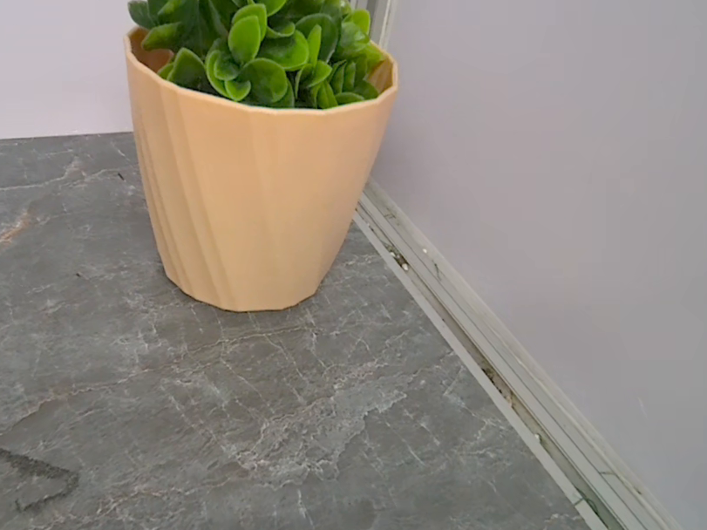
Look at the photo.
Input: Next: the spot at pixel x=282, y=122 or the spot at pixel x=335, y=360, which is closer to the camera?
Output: the spot at pixel x=282, y=122
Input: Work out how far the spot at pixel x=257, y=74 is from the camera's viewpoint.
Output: roughly 269 millimetres
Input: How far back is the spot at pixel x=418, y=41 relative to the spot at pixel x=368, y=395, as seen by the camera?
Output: roughly 157 millimetres
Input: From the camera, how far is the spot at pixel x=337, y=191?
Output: roughly 293 millimetres
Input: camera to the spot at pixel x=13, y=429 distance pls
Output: roughly 234 millimetres
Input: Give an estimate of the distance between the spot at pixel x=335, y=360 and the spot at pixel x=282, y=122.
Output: roughly 122 millimetres
